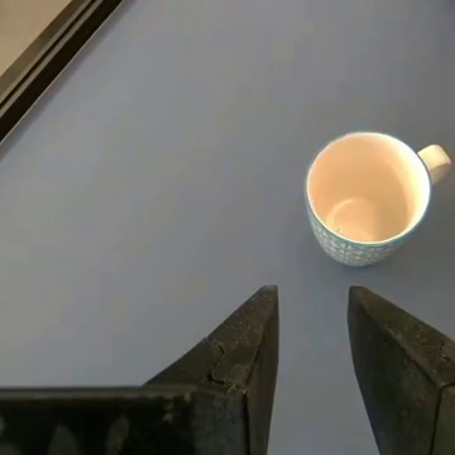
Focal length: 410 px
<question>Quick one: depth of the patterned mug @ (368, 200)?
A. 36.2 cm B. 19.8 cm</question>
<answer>A</answer>
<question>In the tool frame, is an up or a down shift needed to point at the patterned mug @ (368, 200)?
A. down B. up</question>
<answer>A</answer>
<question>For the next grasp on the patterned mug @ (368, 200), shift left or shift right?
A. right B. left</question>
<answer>A</answer>
